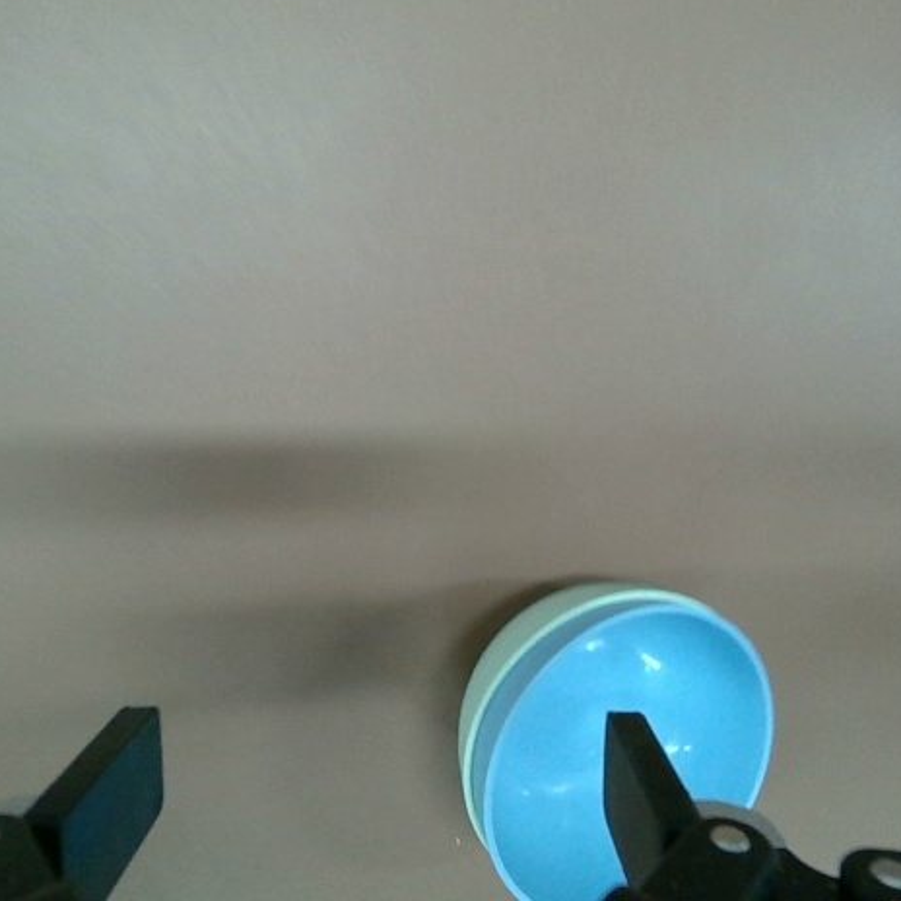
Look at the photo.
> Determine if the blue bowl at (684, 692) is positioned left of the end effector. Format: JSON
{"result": false}
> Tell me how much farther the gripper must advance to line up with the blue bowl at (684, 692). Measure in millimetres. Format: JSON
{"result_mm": 178}
